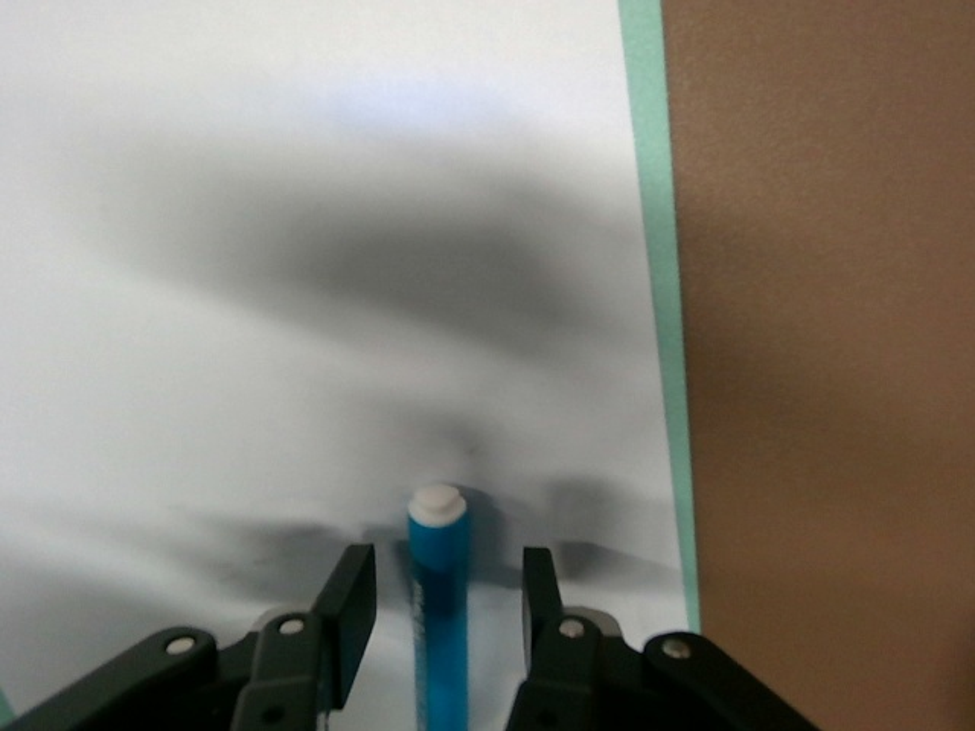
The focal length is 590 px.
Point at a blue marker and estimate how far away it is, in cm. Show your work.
Location: (437, 509)
Endpoints: (413, 607), (466, 607)
Size in the image = 466 - 413 = 53 px
True size: about 1.5 cm
Depth = focal length * true size / size in the image = 590 * 1.5 / 53 = 16.7 cm
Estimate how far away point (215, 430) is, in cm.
15.5
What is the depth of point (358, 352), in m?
0.149
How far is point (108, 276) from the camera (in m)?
0.142
